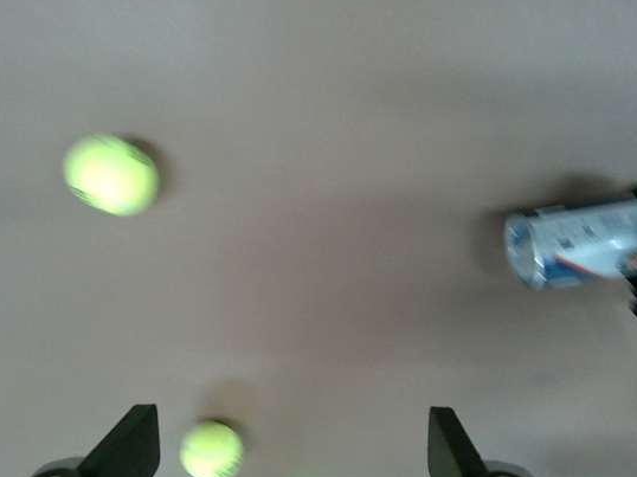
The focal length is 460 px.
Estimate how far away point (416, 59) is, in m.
0.41
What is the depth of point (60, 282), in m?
0.50
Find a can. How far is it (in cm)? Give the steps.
Pixel: (559, 245)
Opposite edges: (578, 207), (589, 280)
Apparent size = sqrt((589 - 578)^2 + (280 - 207)^2) = 74 px
True size ≈ 6.8 cm
Distance from the camera = focal length * true size / apparent size = 460 * 6.8 / 74 = 42.3 cm
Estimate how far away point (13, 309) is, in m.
0.51
